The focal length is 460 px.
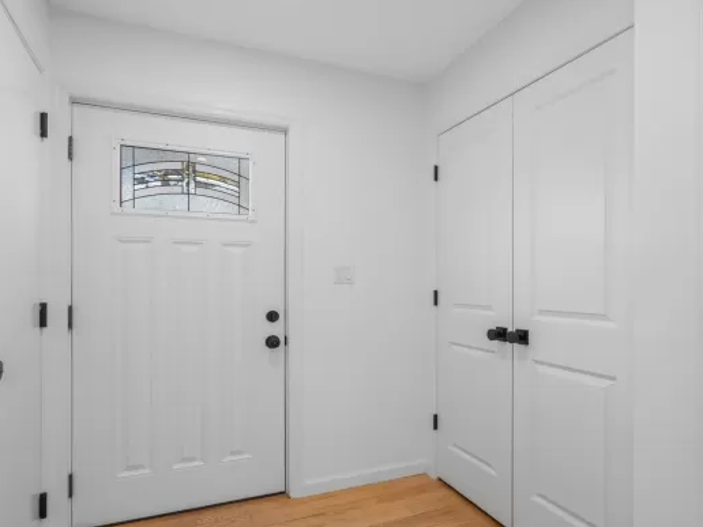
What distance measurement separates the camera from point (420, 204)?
2.86 metres

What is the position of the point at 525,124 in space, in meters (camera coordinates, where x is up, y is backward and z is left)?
(0.63, -2.07, -0.79)

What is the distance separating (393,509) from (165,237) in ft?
5.94

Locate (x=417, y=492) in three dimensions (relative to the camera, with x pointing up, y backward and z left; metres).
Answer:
(-1.29, -2.55, -0.38)

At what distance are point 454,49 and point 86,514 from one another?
2947mm

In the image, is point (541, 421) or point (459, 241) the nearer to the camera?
point (541, 421)

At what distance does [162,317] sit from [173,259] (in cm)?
29

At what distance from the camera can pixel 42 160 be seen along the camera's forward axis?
205 centimetres

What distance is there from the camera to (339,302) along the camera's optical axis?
265 cm

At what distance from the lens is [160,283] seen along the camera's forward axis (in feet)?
7.68

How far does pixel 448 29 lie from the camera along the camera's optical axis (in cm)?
229

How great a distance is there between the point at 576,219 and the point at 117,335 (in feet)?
6.99

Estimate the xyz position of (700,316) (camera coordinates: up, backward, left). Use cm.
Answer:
(-13, -111, -88)

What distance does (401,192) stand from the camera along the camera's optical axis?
2.82 meters

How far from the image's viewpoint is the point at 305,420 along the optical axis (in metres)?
2.54

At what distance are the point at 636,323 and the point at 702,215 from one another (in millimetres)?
337

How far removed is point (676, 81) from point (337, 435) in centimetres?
224

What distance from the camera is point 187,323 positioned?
237 centimetres

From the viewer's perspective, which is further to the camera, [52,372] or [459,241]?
[459,241]

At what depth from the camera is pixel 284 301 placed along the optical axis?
2569mm
